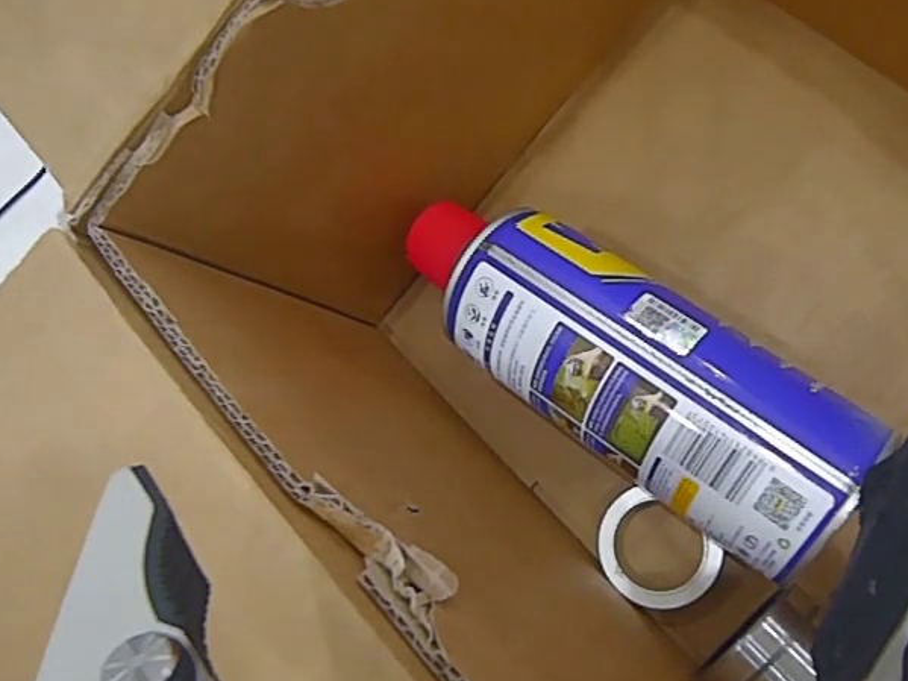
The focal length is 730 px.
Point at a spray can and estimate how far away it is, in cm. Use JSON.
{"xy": [760, 455], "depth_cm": 22.1}
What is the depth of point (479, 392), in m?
0.33
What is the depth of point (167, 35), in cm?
19.9
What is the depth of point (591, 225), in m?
0.31
